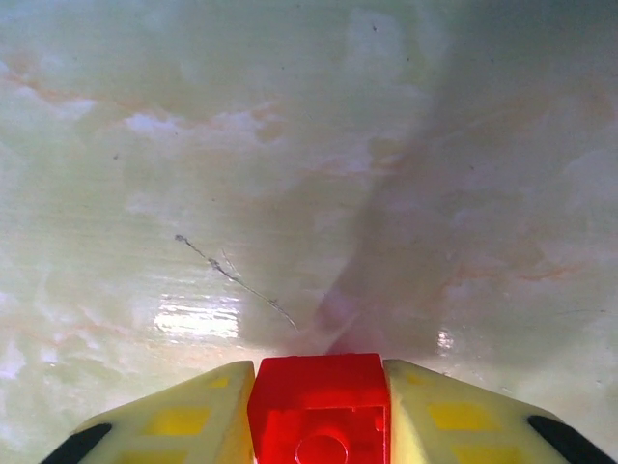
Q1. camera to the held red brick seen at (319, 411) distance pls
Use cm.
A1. 8.7

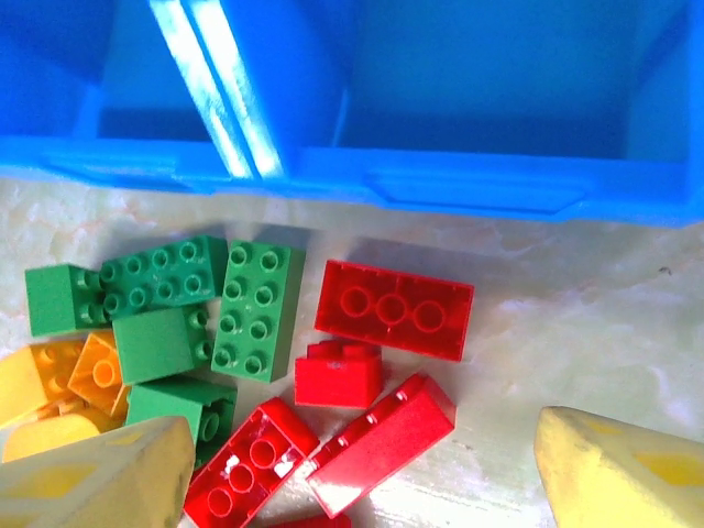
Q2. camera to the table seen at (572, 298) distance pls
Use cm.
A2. 18.4

